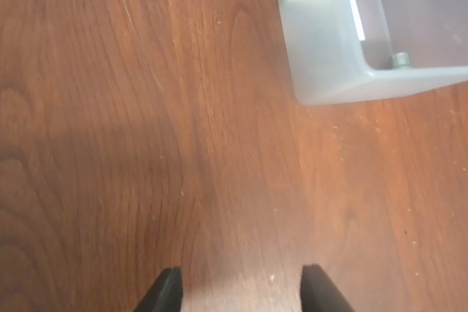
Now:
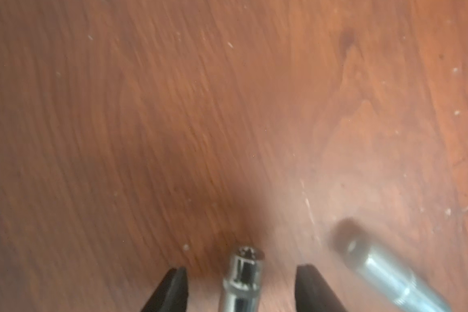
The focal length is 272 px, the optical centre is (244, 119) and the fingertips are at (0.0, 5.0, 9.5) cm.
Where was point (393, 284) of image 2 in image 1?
out of view
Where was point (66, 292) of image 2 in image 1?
out of view
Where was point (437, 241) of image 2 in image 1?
out of view
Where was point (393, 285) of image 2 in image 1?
out of view
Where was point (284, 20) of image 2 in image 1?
[311, 196]
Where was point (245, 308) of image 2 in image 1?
out of view
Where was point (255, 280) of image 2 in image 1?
out of view
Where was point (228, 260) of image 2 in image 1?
out of view
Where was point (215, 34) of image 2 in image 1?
[267, 201]
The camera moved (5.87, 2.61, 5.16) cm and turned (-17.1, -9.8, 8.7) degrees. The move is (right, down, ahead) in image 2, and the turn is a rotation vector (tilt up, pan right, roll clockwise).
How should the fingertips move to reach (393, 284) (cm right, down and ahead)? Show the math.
Same point in image 1: out of view, so can't triangulate
Depth ≈ 11.6 cm
Right of the camera ≈ 6.4 cm
Down from the camera ≈ 6.6 cm
From the fingertips = (right, down, depth) − fingertips = (6.4, 6.6, 11.6) − (0.0, 5.0, 9.5) = (6.4, 1.6, 2.1) cm
Between the fingers? no
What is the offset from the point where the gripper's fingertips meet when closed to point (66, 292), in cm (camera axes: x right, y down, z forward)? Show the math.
Same point in image 1: out of view, so can't triangulate
Depth ≈ 11.9 cm
Right of the camera ≈ -7.8 cm
Down from the camera ≈ 7.1 cm
From the fingertips = (right, down, depth) − fingertips = (-7.8, 7.1, 11.9) − (0.0, 5.0, 9.5) = (-7.8, 2.1, 2.4) cm
Between the fingers? no
